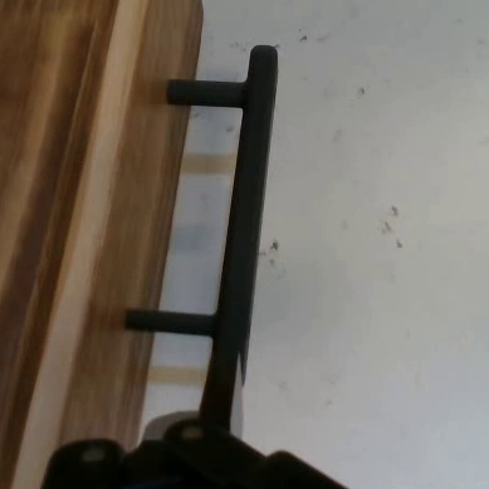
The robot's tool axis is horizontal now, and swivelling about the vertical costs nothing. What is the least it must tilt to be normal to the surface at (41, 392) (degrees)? 50 deg
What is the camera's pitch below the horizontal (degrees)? 64 deg
